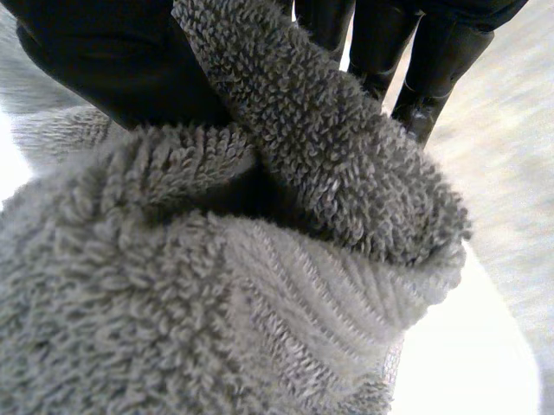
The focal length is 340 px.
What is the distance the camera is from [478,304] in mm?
536

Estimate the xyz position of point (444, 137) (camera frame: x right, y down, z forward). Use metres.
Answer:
(0.310, -0.123, 0.616)

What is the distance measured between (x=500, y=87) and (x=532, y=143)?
4.02 inches

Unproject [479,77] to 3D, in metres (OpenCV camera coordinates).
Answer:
(0.342, -0.213, 0.563)

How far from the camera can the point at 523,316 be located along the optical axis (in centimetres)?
59.2

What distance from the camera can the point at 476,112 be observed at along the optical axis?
1.889ft

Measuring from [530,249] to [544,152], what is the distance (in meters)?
0.161

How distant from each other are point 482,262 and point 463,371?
0.254 m

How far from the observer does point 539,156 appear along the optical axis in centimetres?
53.2

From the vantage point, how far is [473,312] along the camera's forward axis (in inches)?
20.35

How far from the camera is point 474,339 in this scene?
1.578ft

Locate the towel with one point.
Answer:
(215, 294)

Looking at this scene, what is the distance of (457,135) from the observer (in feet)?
1.973

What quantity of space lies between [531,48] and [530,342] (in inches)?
19.16

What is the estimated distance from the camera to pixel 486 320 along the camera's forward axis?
0.529 m
